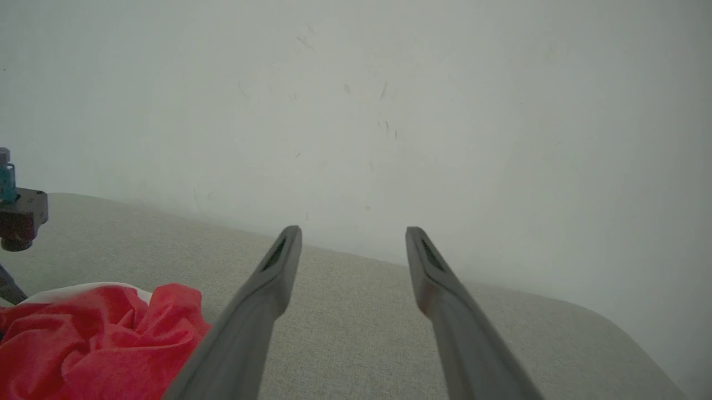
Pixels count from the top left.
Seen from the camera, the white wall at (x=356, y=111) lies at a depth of 49.4 centimeters.
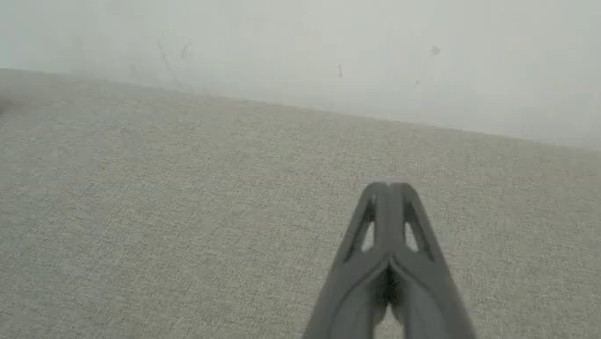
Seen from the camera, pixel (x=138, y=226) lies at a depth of 32.3 centimeters.
